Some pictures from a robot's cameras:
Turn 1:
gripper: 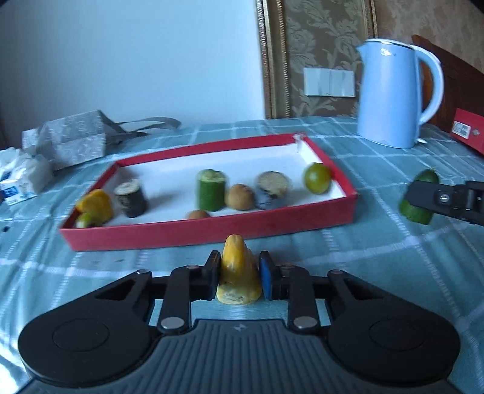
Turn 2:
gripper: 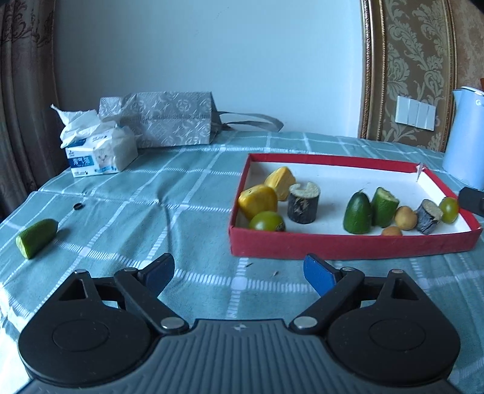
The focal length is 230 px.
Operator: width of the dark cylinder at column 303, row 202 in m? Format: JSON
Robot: {"result_m": 0.034}
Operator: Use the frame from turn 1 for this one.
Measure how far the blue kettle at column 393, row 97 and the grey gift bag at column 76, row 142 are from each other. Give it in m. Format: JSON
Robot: {"result_m": 0.724}
